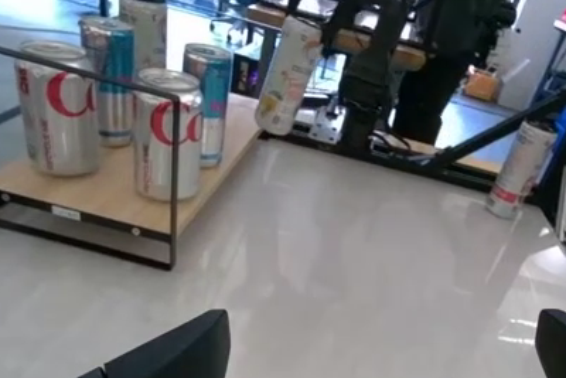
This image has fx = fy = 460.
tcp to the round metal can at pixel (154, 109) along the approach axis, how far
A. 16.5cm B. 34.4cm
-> B
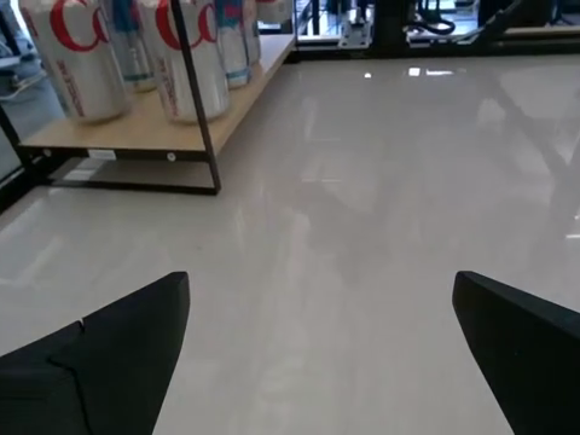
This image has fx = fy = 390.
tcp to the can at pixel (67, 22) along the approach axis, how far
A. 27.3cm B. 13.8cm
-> A
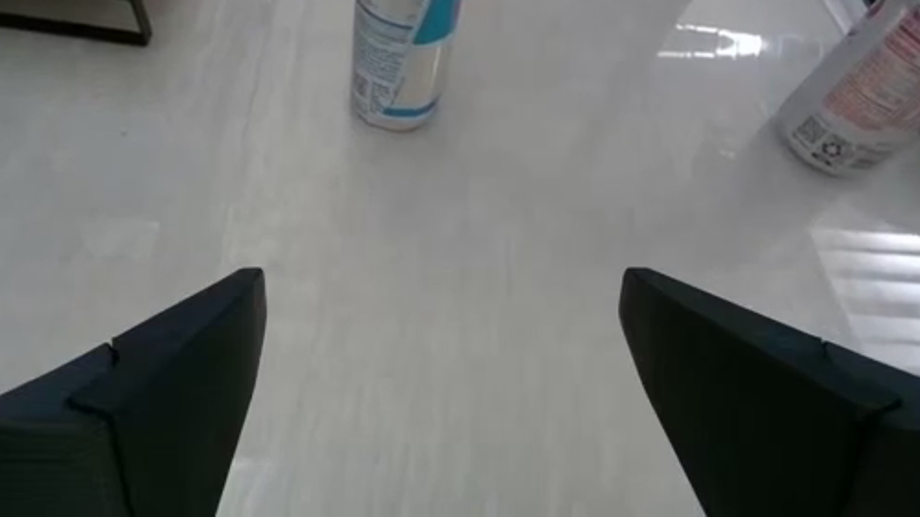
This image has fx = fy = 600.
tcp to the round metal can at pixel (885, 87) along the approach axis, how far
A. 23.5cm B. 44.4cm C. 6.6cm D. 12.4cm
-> A
